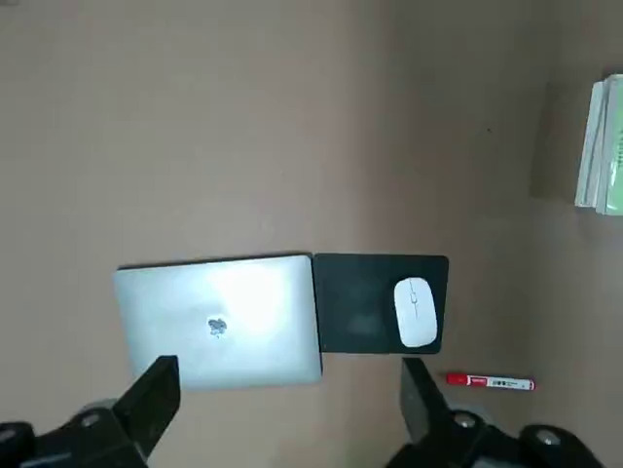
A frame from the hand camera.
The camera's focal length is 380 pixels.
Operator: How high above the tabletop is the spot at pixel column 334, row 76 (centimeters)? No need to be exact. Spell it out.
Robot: zero centimetres
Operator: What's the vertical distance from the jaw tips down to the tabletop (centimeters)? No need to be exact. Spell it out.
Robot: forty-two centimetres
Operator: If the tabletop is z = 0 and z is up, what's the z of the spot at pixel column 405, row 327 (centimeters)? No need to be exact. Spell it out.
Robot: three centimetres
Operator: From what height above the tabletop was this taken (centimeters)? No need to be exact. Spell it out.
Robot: fifty-six centimetres
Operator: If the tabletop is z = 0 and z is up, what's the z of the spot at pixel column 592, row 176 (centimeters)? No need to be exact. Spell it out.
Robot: three centimetres
